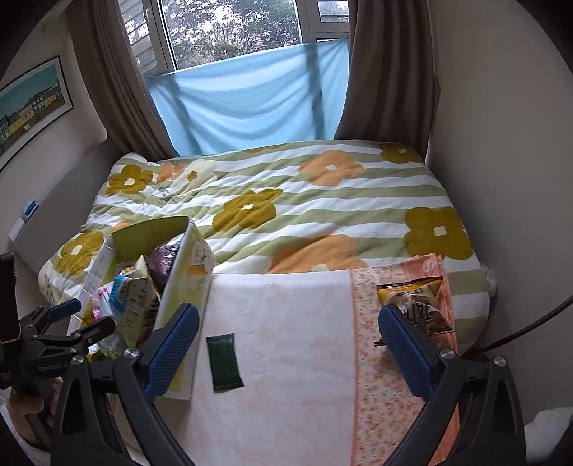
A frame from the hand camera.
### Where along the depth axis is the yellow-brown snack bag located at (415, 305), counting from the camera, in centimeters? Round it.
around 25 centimeters

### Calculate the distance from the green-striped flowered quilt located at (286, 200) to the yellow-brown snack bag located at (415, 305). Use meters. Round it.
around 0.66 meters

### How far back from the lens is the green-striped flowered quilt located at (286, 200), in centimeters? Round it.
around 85 centimeters

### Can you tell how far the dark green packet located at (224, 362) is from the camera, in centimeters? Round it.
around 30 centimeters

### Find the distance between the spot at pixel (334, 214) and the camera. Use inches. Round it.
around 30 inches

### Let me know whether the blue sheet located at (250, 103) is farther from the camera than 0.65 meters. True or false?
true

